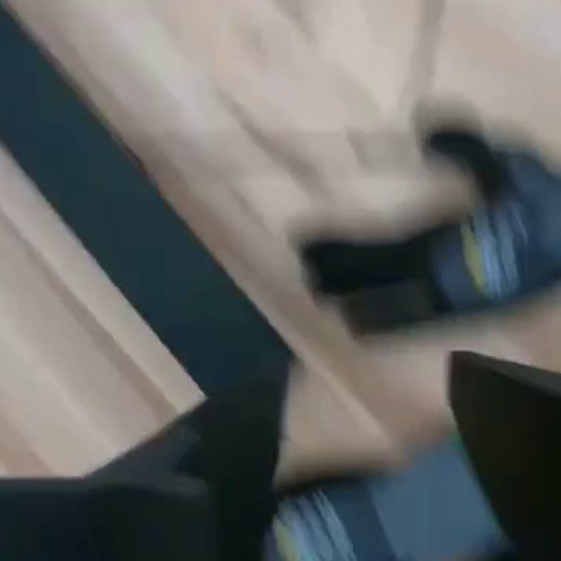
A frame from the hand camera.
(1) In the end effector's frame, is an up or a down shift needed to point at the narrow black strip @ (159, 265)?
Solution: down
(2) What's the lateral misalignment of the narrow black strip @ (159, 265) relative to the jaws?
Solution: left 4.4 inches
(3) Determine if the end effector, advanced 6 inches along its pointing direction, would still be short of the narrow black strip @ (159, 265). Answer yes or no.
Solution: yes
